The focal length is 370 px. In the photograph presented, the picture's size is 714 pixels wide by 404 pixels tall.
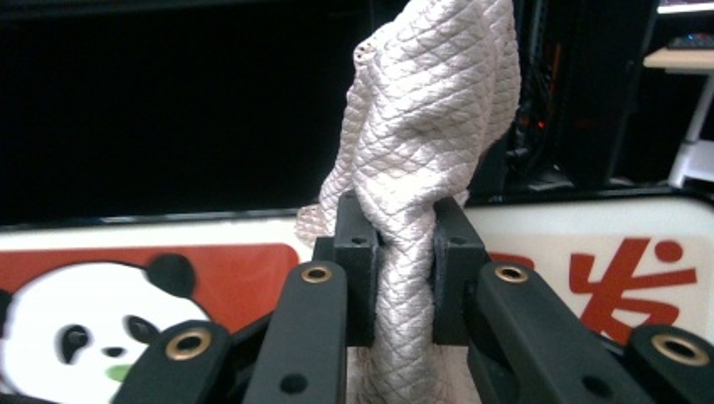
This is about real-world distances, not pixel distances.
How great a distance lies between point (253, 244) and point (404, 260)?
0.07 meters

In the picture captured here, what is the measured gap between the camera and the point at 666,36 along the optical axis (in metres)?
1.18

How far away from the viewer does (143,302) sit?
0.14 metres

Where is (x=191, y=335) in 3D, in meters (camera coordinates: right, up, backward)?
(-0.026, -0.021, -0.058)

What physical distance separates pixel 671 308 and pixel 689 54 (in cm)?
138.1

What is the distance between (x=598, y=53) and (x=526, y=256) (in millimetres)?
1679

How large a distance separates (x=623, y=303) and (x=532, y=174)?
6.335 feet

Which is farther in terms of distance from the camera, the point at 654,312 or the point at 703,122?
the point at 703,122

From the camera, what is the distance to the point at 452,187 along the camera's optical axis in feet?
0.28

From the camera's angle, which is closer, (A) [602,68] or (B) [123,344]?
(B) [123,344]

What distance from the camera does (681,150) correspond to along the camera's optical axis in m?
1.39

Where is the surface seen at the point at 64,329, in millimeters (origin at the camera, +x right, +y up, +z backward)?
(-113, -50, -141)

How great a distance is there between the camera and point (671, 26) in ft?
3.86

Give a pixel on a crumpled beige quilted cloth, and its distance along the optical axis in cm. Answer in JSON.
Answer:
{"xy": [421, 152], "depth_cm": 8.1}

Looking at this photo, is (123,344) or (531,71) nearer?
(123,344)

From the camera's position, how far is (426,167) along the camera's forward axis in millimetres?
83

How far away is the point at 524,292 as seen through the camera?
6.6 cm

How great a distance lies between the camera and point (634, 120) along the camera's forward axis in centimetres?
154.7
